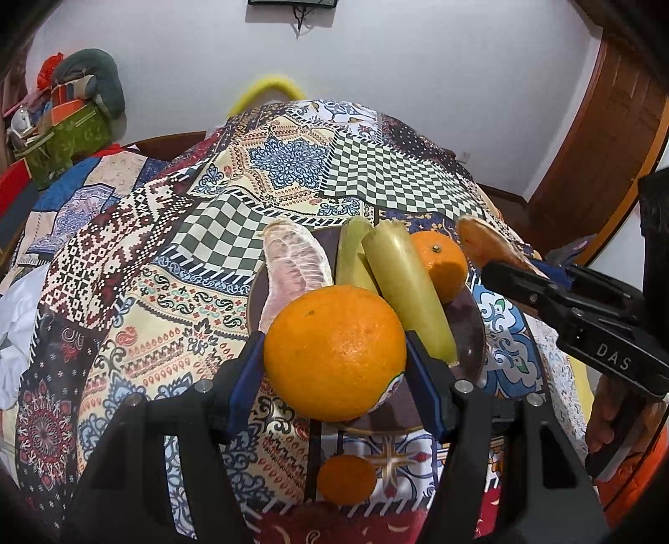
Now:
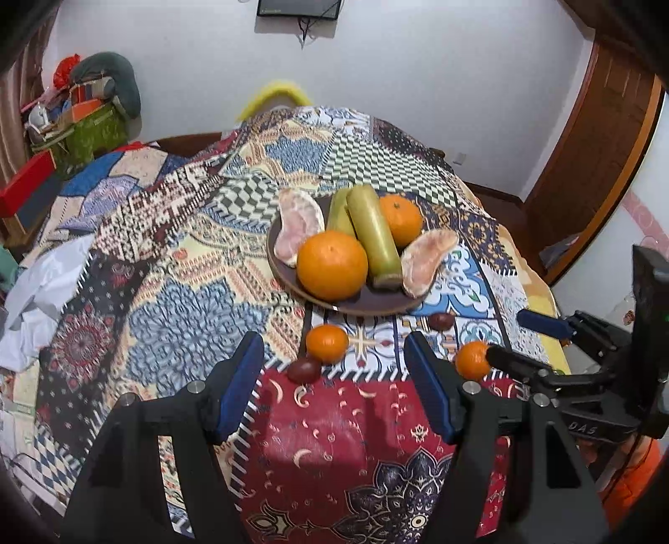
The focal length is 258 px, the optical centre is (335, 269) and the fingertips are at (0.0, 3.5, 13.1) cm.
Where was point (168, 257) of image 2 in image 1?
[110, 342]
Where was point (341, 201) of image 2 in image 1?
[355, 243]
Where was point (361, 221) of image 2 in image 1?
[390, 279]
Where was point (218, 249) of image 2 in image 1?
[178, 325]
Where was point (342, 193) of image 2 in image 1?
[356, 229]
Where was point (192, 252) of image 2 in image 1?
[143, 331]
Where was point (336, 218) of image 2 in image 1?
[351, 270]
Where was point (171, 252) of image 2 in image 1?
[114, 333]
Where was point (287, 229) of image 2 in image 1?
[277, 291]
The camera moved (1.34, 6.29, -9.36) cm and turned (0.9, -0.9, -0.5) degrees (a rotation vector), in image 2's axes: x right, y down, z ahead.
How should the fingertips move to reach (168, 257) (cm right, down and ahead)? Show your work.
Match in image 1: (110, 342)
Lens distortion: too large to triangulate
Estimated depth ≈ 21.6 cm
Right of the camera ≈ -16.5 cm
Down from the camera ≈ -1.3 cm
From the fingertips = (right, down, depth) - fingertips = (-16.5, -1.3, 21.6) - (0.0, 3.5, 13.1) = (-16.5, -4.8, 8.5) cm
Between the fingers? no
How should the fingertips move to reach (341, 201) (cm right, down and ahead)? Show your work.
Match in image 1: (355, 243)
Lens distortion: small
Corrected for the turn = (355, 243) rotated by (-0.9, 0.9, 0.5) degrees = (359, 247)
Shift in y = 247 - 201 = 46 px
Pixels from centre = 247 - 269 = -22 px
Depth = (focal length · move down - pixels from centre · move ahead) / shift = (258 · 6.29 - (-22) · (-9.36)) / 46 = (1622.82 - 205.92) / 46 = 1416.9 / 46 = 30.8 cm
Right of the camera ≈ 0.7 cm
Down from the camera ≈ -8.3 cm
From the fingertips = (right, down, depth) - fingertips = (0.7, -8.3, 30.8) - (0.0, 3.5, 13.1) = (0.7, -11.8, 17.7) cm
Between the fingers? no
